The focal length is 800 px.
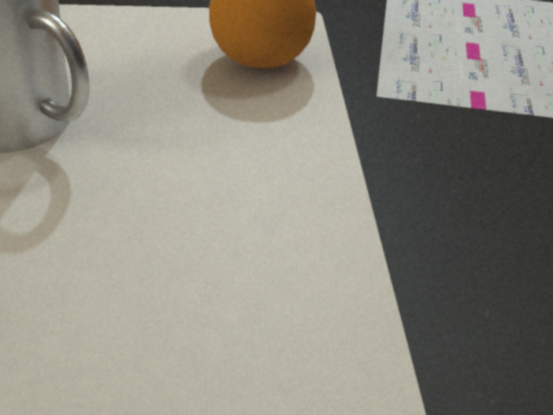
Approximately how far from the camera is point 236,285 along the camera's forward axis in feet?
1.315

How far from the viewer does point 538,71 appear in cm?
60.8

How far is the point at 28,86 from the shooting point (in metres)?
0.466

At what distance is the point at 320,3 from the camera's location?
69.0 cm

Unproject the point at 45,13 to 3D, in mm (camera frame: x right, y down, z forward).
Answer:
(-127, -106, 441)

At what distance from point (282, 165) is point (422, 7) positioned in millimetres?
281

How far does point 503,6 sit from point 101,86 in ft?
1.197

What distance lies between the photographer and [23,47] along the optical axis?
0.452 metres

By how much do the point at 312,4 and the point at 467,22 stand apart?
0.575ft

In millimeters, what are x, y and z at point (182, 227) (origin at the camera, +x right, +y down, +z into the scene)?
(-51, 11, 435)

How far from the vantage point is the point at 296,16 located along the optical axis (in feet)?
1.793

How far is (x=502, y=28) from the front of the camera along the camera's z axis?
66.6 centimetres

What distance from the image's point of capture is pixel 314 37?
63.3 cm

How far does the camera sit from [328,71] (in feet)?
1.932

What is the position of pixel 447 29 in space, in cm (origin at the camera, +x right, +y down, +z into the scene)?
(14.0, -14.5, 65.9)
